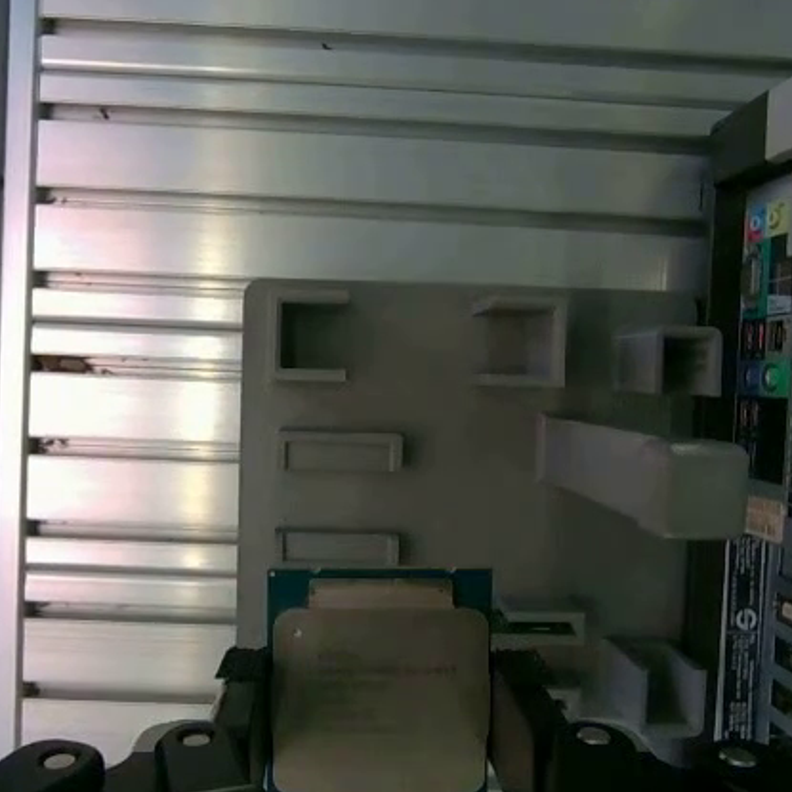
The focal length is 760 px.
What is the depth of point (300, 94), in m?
0.353
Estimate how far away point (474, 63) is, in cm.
35.5
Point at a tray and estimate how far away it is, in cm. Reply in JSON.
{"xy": [451, 476], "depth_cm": 35.5}
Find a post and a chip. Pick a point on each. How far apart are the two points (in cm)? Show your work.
Post: at (642, 476), depth ≈ 23.1 cm
Chip: at (378, 695), depth ≈ 14.2 cm
Offset in the image plane ≈ 9.1 cm
Depth offset = 23.1 − 14.2 = 8.9 cm
Total distance = √(offset in the image plane² + depth offset²) = √(9.1² + 8.9²) = 12.7 cm
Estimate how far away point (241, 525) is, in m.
0.353
